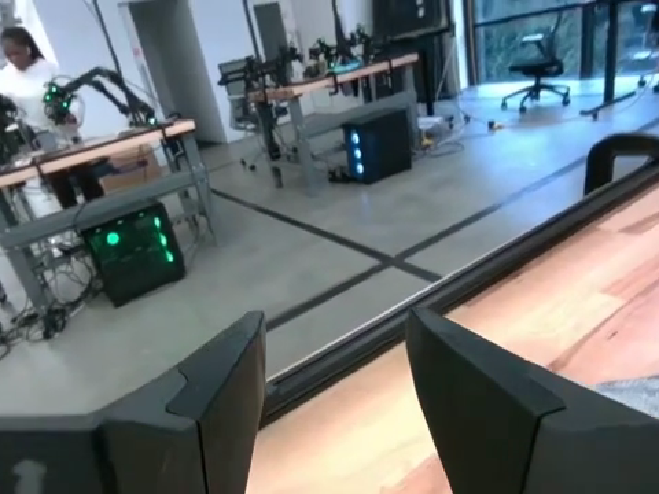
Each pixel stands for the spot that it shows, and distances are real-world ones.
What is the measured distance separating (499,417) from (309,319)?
197.8 cm

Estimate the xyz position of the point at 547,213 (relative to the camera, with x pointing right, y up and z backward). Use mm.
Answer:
(1201, 186, -2567)

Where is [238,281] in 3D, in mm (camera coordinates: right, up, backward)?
(-527, -201, -2515)

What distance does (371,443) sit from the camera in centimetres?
29.1

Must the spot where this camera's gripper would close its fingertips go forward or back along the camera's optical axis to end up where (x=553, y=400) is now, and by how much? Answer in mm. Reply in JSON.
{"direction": "back", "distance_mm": 45}

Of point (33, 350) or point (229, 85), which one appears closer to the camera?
point (33, 350)

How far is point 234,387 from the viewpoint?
2.90 inches

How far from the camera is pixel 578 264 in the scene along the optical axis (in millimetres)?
446

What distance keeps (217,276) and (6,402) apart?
1210 mm

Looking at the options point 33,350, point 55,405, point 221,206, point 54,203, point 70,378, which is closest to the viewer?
point 55,405

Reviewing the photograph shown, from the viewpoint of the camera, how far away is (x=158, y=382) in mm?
67

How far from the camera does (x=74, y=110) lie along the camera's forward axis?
287.0cm

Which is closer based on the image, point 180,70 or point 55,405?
point 55,405

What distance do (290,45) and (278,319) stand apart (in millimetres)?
2403

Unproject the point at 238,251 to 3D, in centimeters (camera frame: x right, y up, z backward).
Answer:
(-60.6, -3.2, -289.5)

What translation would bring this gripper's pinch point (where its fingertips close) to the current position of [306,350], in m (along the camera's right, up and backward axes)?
(-0.097, -0.404, -1.706)

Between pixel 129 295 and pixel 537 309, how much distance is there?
2.54 metres

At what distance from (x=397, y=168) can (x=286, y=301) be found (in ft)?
6.29

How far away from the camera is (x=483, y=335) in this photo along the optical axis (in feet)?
1.22

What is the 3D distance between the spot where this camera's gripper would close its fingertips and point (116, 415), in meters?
0.06

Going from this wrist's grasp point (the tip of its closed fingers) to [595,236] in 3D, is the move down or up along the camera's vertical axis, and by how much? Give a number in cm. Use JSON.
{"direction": "up", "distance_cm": 3.1}

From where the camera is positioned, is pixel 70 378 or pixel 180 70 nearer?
pixel 70 378

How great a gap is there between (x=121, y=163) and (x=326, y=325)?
6.576 feet

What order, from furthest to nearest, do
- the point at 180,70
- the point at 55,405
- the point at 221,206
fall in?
the point at 180,70 → the point at 221,206 → the point at 55,405

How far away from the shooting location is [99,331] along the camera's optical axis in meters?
2.28

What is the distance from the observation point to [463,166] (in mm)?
3595

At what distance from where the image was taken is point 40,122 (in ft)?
9.06
